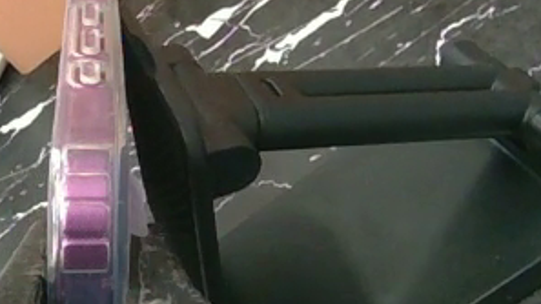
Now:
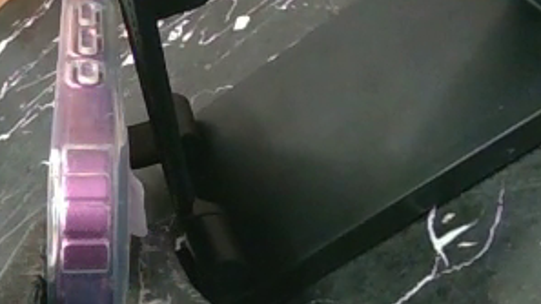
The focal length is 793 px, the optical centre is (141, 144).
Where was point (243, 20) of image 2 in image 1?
hidden
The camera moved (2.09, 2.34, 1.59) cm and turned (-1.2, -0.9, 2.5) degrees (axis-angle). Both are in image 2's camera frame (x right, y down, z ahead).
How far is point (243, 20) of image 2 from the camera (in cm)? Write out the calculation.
In image 1: hidden, so can't triangulate
Depth by eye ≈ 26.7 cm
